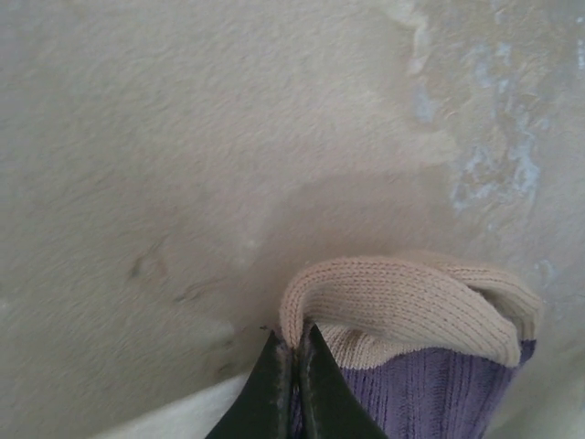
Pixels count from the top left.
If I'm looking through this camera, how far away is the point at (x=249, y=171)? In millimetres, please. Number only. 86
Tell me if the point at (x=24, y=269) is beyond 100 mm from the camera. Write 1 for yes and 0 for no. 0
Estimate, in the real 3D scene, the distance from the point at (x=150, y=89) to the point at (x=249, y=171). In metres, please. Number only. 0.028
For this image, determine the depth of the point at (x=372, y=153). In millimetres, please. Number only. 98
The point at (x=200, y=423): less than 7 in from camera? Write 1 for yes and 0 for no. 1
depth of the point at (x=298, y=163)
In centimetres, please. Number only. 9.0
